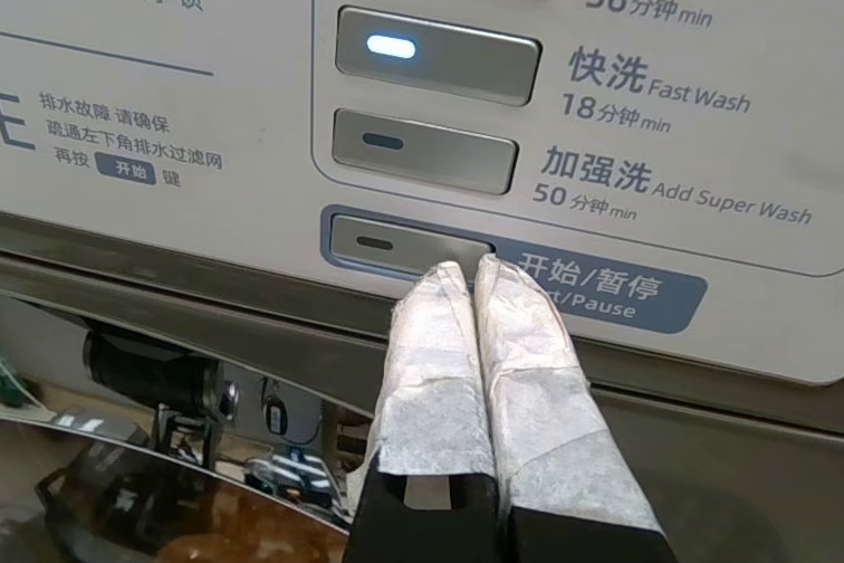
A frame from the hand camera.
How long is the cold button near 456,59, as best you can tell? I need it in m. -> 0.028
